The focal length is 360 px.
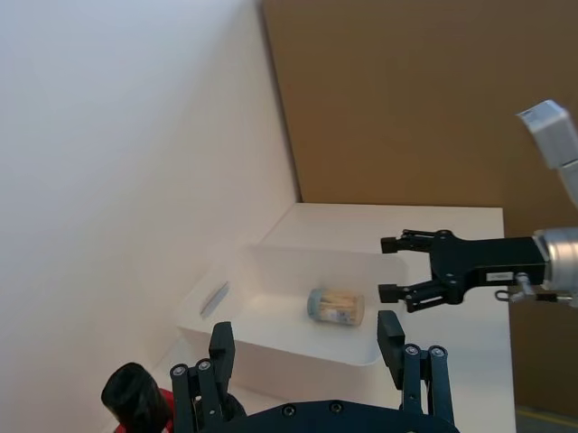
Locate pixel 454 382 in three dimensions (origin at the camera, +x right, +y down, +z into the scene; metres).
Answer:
(0.211, 0.221, 0.453)

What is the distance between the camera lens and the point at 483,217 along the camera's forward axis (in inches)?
28.89

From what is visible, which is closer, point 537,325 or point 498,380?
point 498,380

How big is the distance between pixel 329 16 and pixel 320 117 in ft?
0.683

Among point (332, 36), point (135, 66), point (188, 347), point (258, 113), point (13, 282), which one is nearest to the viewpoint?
point (13, 282)

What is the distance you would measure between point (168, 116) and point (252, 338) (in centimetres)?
38.1

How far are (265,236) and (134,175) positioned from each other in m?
0.388

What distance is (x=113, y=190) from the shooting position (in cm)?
48.7

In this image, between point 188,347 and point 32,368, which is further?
point 188,347

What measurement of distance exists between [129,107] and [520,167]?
0.706 metres

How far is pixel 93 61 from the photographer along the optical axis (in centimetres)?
45.0

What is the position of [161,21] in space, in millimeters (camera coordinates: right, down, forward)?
(-196, -288, 534)

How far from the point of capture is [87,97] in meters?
0.448

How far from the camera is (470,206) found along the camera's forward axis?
77.5 centimetres

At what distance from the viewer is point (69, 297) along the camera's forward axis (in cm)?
43.9

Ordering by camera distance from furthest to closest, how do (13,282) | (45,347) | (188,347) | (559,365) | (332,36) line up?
1. (559,365)
2. (332,36)
3. (188,347)
4. (45,347)
5. (13,282)

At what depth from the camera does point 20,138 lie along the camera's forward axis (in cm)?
38.6

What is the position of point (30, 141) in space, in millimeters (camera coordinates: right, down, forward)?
(-291, -78, 394)

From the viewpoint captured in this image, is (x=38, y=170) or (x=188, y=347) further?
(x=188, y=347)

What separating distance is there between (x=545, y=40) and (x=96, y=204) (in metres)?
0.732

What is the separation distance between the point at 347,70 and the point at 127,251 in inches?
21.43

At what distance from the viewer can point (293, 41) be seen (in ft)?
2.466

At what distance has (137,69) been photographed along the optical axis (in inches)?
19.99
